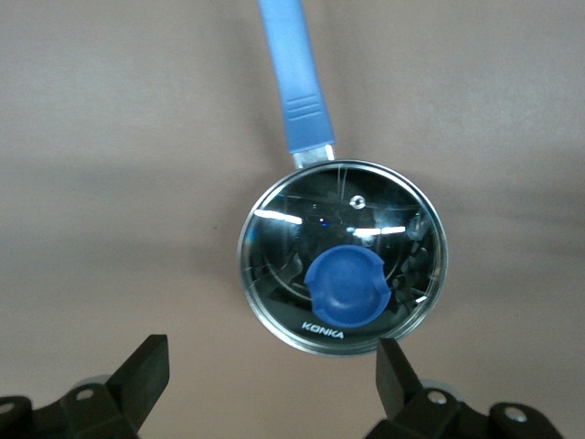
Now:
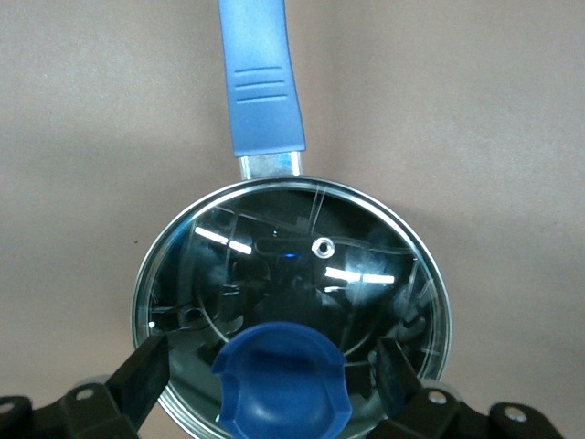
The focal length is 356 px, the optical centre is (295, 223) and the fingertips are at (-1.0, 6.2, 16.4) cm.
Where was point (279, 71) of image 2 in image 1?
[314, 97]
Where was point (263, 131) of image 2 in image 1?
[307, 135]
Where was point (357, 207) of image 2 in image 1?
[373, 174]
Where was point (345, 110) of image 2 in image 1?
[353, 109]
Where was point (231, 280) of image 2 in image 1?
[290, 244]
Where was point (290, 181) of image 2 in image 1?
[328, 164]
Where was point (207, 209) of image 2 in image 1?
[277, 192]
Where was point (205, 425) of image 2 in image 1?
[294, 335]
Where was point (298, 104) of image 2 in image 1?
[328, 115]
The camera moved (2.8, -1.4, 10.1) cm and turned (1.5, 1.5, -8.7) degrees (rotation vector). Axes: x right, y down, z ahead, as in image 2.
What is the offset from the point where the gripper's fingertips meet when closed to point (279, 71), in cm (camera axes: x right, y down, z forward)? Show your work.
Same point in image 1: (314, 97)
Lens distortion: small
Without the rotation = (314, 97) rotated by (-1.5, -1.5, 8.7) degrees = (323, 111)
Disparity in x = 323 - 279 = 44 px
Pixels from centre = 323 - 295 = 28 px
Depth = (focal length * move right - pixels from centre * move ahead) / disparity = (356 * 2.8 - 28 * 10.1) / 44 = (996.8 - 282.8) / 44 = 714 / 44 = 16.2 cm
Right of the camera = (x - centre x) * depth / focal length = (279 - 295) * 16.2 / 356 = -0.7 cm
Down from the camera = (y - centre y) * depth / focal length = (71 - 223) * 16.2 / 356 = -6.9 cm
From the fingertips = (right, down, depth) - fingertips = (-0.7, -6.9, 16.2) - (-1.0, 6.2, 16.4) = (0.3, -13.1, -0.2) cm
Would closing now pinch that exact spot? no
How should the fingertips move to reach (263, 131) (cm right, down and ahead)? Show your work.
Same point in image 1: (307, 135)
Lens distortion: small
Without the rotation = (307, 135) rotated by (-1.5, -1.5, 8.7) degrees = (310, 147)
Disparity in x = 310 - 263 = 47 px
Pixels from centre = 310 - 295 = 15 px
Depth = (focal length * move right - pixels from centre * move ahead) / disparity = (356 * 2.8 - 15 * 10.1) / 47 = (996.8 - 151.5) / 47 = 845.3 / 47 = 18.0 cm
Right of the camera = (x - centre x) * depth / focal length = (263 - 295) * 18.0 / 356 = -1.6 cm
Down from the camera = (y - centre y) * depth / focal length = (131 - 223) * 18.0 / 356 = -4.7 cm
From the fingertips = (right, down, depth) - fingertips = (-1.6, -4.7, 18.0) - (-1.0, 6.2, 16.4) = (-0.6, -10.9, 1.6) cm
Would closing now pinch that exact spot? no
